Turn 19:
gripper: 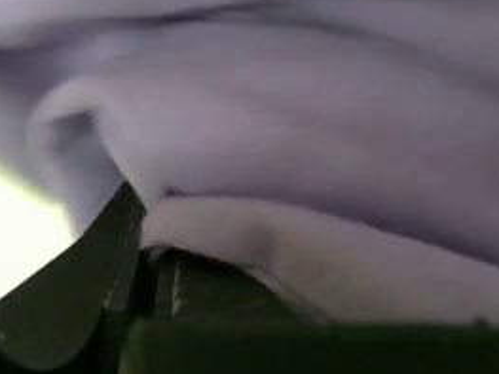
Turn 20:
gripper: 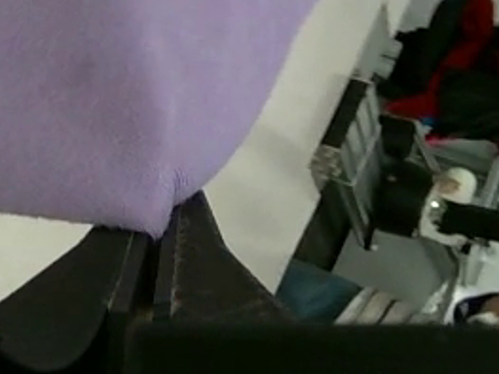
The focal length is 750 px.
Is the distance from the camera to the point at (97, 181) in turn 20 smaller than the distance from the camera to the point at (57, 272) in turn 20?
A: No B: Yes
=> A
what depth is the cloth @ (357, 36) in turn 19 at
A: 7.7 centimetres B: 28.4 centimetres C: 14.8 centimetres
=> C
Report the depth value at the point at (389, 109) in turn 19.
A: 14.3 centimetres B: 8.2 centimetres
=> A
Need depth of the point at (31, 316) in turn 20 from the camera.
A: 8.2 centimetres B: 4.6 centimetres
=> A
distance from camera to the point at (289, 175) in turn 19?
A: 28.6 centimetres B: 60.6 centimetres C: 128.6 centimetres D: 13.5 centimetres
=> D
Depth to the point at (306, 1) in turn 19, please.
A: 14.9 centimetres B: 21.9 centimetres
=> A
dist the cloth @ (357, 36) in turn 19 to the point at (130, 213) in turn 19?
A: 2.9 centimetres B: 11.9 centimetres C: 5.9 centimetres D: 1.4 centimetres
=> C
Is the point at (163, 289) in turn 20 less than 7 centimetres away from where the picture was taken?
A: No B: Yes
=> A
